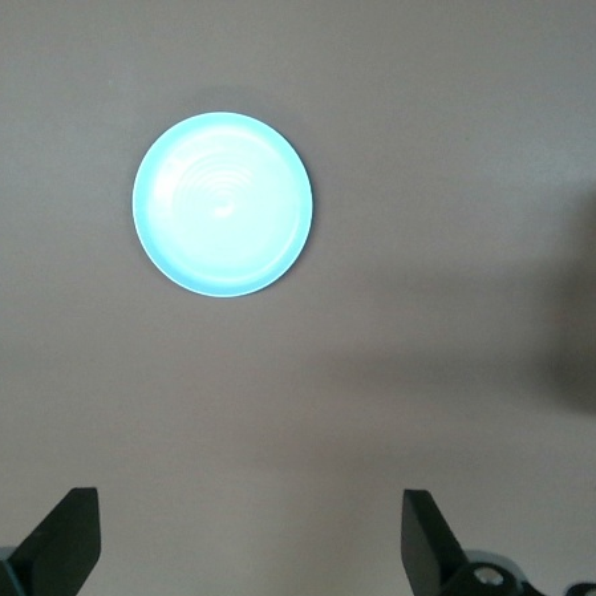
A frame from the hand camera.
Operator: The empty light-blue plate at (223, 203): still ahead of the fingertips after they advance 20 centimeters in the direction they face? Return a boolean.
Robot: true
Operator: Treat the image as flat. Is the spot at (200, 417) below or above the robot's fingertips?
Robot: above
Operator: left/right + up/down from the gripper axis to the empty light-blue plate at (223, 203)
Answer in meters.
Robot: 0.053 meters to the left and 0.156 meters up
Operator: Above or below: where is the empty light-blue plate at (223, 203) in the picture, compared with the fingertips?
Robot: above
